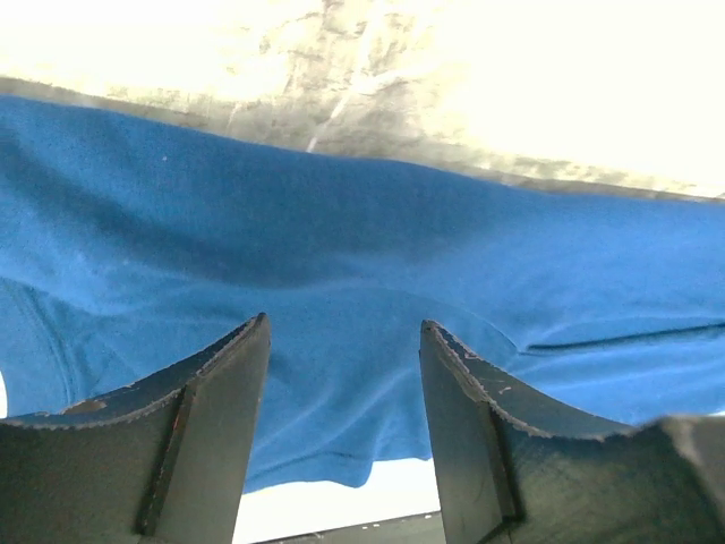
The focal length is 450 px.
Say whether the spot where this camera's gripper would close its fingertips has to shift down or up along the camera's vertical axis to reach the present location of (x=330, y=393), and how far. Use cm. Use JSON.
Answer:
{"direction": "down", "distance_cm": 4.0}

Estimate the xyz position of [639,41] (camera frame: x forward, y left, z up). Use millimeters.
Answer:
(163, -104, 87)

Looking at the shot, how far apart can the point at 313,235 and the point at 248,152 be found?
0.034m

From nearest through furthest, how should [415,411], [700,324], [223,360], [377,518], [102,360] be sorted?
1. [223,360]
2. [102,360]
3. [415,411]
4. [700,324]
5. [377,518]

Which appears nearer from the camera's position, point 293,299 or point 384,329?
point 293,299

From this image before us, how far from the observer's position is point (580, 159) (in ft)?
0.628

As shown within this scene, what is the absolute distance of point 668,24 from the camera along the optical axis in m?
0.162

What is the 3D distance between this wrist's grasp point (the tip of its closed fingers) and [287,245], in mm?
34

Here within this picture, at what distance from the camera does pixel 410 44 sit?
14.3 cm

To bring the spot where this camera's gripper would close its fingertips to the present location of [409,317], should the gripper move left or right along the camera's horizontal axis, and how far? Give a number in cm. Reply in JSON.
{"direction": "right", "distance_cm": 2.8}

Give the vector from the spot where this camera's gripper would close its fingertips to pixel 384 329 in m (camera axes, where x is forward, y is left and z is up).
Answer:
(0.054, -0.017, -0.007)

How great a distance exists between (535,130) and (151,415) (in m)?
0.168

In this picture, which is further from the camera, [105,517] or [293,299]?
[293,299]

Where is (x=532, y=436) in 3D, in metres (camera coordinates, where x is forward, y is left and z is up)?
(0.053, -0.021, -0.019)

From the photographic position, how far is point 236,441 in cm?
11.2

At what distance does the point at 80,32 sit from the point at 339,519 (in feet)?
1.217

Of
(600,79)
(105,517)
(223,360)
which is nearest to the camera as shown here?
(105,517)

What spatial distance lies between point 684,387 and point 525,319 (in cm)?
24.1

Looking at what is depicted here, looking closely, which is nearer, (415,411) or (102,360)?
(102,360)

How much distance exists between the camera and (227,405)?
0.343ft

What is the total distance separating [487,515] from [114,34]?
0.479 ft

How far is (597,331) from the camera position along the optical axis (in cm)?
27.6

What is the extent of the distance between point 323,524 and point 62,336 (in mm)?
277

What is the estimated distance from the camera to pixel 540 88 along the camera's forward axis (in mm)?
165

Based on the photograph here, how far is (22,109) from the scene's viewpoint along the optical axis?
120 millimetres

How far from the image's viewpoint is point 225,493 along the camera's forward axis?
0.345ft

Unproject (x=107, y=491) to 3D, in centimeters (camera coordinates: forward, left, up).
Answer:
(5.9, 3.4, -2.9)
